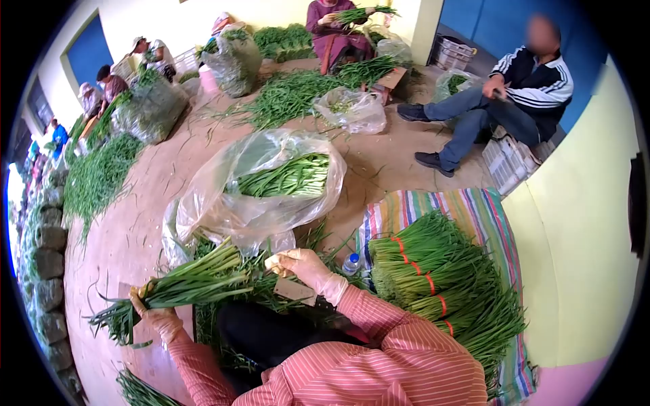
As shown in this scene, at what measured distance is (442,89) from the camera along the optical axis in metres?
1.187

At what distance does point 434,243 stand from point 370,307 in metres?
0.540

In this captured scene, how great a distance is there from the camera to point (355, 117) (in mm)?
1227

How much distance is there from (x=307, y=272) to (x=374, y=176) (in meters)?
0.869

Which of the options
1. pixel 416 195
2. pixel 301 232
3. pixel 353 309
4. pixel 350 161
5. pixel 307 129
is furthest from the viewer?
pixel 307 129

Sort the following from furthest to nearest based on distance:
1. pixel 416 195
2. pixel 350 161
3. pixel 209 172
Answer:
pixel 350 161
pixel 416 195
pixel 209 172

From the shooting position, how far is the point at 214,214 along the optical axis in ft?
2.331

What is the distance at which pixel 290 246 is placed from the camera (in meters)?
0.748

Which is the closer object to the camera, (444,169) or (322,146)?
(322,146)

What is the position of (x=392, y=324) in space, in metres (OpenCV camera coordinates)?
(0.122, 0.223, 0.329)

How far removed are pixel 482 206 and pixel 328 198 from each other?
102.6cm

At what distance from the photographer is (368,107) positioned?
1.241 meters

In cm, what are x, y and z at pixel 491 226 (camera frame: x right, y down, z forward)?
(100.3, 12.7, 97.2)

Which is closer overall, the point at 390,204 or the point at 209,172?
the point at 209,172

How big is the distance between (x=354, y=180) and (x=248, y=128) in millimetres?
849

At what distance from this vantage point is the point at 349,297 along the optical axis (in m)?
0.368

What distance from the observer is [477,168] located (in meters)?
1.216

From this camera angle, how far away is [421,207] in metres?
1.039

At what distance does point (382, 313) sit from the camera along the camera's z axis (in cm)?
34.6

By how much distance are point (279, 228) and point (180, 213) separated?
0.385 m

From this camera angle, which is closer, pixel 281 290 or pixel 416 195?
pixel 281 290

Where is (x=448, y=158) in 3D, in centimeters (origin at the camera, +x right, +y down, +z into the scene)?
(71.6, -28.3, 105.9)

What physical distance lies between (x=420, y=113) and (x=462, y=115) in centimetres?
27.3
